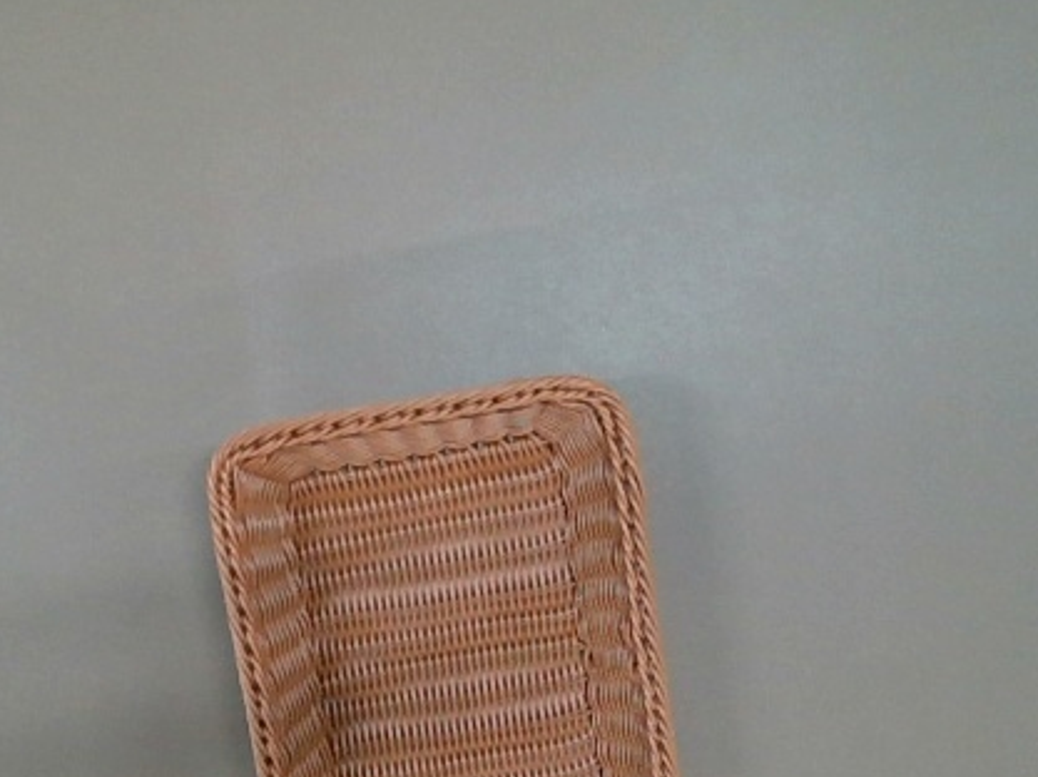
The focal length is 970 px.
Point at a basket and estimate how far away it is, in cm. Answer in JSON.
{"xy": [436, 561], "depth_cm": 60.6}
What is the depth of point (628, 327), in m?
0.588
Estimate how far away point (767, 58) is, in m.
0.567
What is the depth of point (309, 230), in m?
0.587
